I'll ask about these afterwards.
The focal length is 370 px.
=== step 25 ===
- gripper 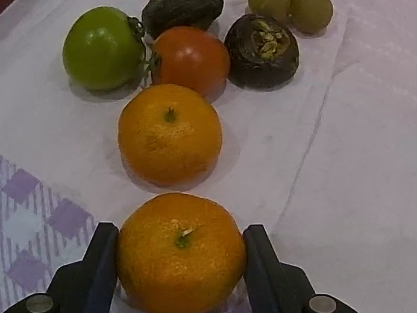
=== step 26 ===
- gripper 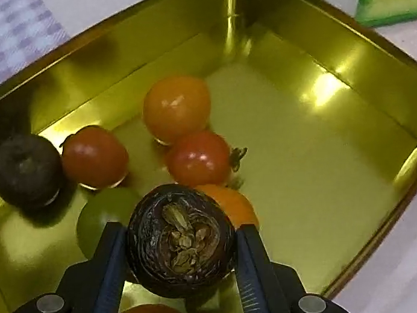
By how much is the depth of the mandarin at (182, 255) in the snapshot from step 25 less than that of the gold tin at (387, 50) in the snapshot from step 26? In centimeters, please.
8 cm
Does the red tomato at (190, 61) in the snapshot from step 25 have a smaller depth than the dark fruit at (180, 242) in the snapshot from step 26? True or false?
false
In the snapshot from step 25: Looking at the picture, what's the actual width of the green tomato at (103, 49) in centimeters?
4 cm
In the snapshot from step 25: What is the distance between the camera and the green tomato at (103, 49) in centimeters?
15 cm
